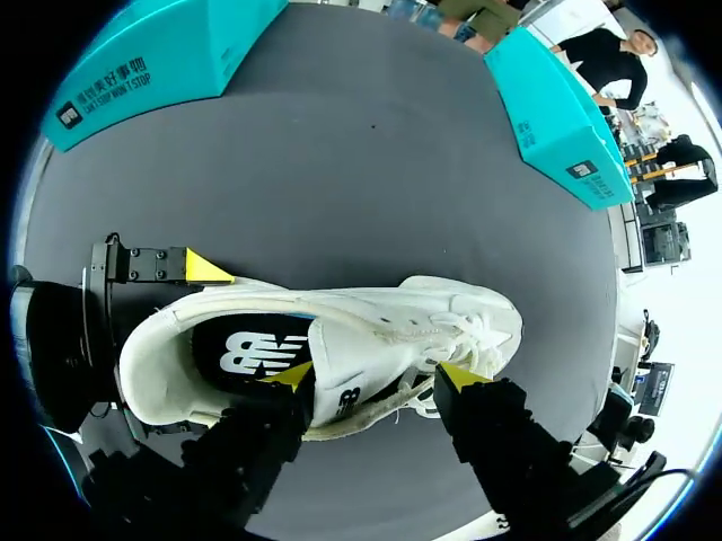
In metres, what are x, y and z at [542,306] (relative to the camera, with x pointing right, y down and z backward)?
(0.236, 0.041, -0.283)

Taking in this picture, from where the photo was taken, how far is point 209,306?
88mm

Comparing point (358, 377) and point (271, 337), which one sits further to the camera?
point (271, 337)

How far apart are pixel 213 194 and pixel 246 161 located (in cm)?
4.0

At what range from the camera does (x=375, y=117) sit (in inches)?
8.22

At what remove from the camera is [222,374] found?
12.0 cm

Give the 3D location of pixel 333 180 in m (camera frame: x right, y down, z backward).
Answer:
(-0.039, -0.084, -0.191)

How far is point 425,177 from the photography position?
0.734 ft

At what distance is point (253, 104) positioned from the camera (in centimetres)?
16.6

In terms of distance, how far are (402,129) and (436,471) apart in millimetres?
402

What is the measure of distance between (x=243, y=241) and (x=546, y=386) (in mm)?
457

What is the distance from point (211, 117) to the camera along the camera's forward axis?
15.1 cm

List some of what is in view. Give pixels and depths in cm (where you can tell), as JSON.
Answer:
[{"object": "laces", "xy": [451, 331]}, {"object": "insole", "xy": [254, 353], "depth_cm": 13.0}, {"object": "tongue", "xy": [333, 361]}]

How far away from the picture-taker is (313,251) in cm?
18.3

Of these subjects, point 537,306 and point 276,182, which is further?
point 537,306

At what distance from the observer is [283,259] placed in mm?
175

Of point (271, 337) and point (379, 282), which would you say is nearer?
point (271, 337)

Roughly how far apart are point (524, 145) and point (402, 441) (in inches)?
17.12
